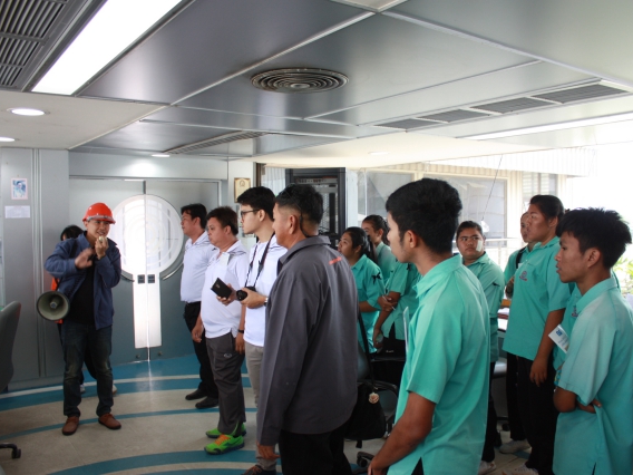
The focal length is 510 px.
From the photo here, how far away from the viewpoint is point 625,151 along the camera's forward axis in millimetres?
4815

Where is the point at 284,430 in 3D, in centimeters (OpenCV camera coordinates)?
(-13, 82, 216)

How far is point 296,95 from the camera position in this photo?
3004mm

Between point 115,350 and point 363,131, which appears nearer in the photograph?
point 363,131

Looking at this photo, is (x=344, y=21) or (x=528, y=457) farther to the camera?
(x=528, y=457)

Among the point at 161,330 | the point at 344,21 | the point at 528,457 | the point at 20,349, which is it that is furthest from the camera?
the point at 161,330

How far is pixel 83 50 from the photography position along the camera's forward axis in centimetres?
216

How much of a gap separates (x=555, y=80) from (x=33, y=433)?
4.42 metres

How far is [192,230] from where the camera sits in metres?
4.87

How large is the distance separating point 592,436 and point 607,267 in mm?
682

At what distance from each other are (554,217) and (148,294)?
183 inches

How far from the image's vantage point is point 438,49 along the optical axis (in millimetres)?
2160

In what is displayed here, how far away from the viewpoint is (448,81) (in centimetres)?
270

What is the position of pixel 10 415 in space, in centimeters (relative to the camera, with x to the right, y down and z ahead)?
(-263, 153, 444)

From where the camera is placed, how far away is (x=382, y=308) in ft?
13.3

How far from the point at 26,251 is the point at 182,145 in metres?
1.91

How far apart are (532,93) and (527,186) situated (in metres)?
3.49

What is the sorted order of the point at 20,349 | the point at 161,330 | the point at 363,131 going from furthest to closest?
1. the point at 161,330
2. the point at 20,349
3. the point at 363,131

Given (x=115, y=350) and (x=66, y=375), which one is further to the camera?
(x=115, y=350)

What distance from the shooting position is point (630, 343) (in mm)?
1953

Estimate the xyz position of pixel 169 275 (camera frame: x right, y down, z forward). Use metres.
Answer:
(-1.78, 0.47, 6.24)

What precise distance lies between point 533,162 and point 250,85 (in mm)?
4389

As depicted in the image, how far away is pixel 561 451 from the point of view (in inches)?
82.4
